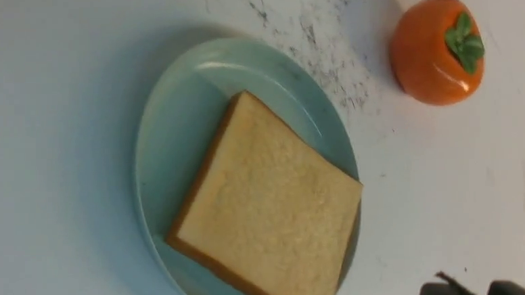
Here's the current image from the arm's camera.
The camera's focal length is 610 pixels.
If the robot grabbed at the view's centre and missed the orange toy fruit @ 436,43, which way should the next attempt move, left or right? right
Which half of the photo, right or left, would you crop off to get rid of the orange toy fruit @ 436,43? right
